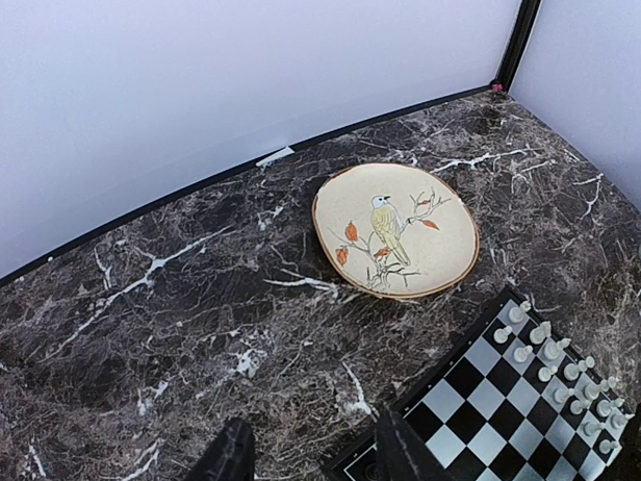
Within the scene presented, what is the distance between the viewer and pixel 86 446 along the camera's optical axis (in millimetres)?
263

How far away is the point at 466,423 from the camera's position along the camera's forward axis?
0.286 metres

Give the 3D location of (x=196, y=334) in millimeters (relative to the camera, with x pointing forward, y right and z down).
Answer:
(346, -128, 97)

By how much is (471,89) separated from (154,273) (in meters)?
0.707

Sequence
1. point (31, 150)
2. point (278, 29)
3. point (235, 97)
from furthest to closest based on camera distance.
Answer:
point (235, 97)
point (278, 29)
point (31, 150)

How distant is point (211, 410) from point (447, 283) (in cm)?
27.2

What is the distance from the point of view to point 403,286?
1.219 ft

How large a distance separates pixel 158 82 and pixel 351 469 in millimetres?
441

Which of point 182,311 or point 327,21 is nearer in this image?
point 182,311

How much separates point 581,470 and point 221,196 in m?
0.539

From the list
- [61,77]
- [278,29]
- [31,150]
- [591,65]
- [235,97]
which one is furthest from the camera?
[591,65]

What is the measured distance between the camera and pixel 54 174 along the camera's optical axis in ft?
1.129

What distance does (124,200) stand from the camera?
434 mm

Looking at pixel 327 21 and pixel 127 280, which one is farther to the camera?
pixel 327 21

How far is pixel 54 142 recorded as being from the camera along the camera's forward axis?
1.047 feet

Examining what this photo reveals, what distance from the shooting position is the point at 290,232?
0.427 meters

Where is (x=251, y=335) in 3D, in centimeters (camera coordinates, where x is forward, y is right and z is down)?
(34.9, -7.0, 9.7)

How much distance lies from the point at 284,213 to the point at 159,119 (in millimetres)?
196

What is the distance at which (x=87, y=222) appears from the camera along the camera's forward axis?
16.57 inches

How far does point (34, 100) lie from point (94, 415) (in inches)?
13.23

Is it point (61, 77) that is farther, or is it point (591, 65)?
point (591, 65)

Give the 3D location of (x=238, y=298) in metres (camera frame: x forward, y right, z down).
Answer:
(0.373, -0.087, 0.062)

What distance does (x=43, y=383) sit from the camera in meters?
0.292
